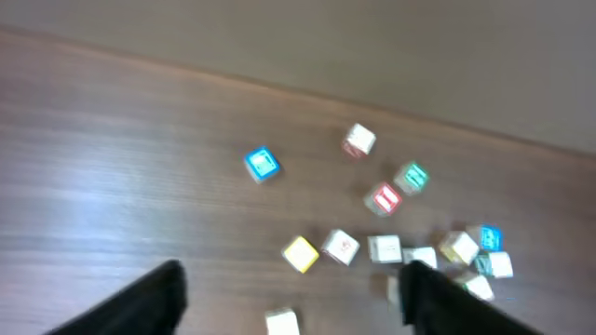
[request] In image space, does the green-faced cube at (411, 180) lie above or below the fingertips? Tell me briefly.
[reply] The green-faced cube at (411, 180) appears above the fingertips in the picture.
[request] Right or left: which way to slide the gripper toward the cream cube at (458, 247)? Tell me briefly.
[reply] I'd say right.
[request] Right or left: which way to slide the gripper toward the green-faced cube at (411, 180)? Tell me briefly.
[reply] I'd say right.
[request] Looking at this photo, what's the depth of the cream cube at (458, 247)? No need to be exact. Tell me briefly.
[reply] 40 centimetres from the camera.
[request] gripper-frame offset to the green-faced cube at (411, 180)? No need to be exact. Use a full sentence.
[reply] Move the gripper 15 centimetres to the right, 12 centimetres down and 29 centimetres forward.
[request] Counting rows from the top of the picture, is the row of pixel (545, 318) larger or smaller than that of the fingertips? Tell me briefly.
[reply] The row number is larger for pixel (545, 318).
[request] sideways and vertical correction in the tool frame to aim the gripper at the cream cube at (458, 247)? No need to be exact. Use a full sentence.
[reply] The gripper should go 21 centimetres to the right and 20 centimetres down.
